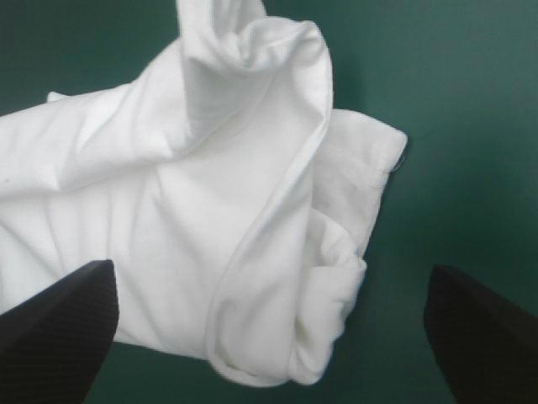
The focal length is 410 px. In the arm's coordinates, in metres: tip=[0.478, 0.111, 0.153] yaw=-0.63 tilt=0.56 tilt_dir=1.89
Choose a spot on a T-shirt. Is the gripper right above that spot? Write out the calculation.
T-shirt: at (211, 211)
Going straight down, the gripper lands at: (334, 254)
Gap right in the picture ≈ -0.047 m
Gap up in the picture ≈ 0.017 m
Picture right, in the arm's axes = (cos(yaw), sin(yaw)) = (cos(-0.63), sin(-0.63)) = (0.808, -0.589)
Picture up, in the arm's axes = (-sin(yaw), cos(yaw)) = (0.589, 0.808)
Move = gap right · picture right + gap up · picture up = -0.047 · (0.808, -0.589) + 0.017 · (0.589, 0.808) = (-0.028, 0.041) m
Target = tip + move = (0.478, 0.111) + (-0.028, 0.041) = (0.450, 0.152) m
Length of the move = √((-0.028)² + 0.041²) = 0.050 m
Lined up (within 0.02 m)? 0.050 ≥ 0.02, so no
